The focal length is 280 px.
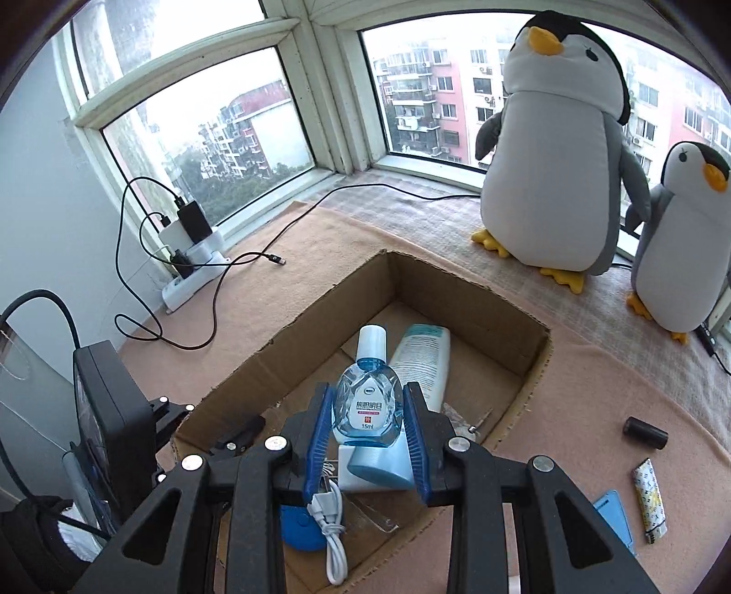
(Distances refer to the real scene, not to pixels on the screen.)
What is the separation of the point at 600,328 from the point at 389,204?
35.7cm

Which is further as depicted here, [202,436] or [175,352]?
[175,352]

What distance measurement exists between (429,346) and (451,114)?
40.7 cm

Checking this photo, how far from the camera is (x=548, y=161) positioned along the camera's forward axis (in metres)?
0.195

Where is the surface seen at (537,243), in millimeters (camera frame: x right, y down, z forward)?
(182, -79, 254)

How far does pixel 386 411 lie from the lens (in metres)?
0.106

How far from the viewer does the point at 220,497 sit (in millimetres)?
61

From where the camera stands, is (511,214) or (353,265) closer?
(511,214)

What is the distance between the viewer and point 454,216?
37.8cm

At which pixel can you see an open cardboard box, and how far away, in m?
(457, 293), 0.219 m

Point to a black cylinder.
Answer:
(647,433)

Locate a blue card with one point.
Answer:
(615, 517)

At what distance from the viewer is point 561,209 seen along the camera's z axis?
0.214 meters

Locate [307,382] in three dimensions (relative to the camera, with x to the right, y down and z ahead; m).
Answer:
(-0.055, 0.060, 0.252)

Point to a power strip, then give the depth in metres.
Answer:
[192,270], 0.385 metres

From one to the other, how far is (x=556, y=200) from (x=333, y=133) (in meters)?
0.447

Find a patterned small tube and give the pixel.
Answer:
(649,507)

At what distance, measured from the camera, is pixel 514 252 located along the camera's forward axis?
285 mm

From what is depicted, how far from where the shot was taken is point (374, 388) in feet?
0.362

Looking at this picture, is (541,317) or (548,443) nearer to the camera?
(548,443)

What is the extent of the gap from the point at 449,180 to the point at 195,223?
428 millimetres

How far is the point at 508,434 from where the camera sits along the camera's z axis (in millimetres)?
186

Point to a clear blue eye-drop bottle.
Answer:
[368, 402]
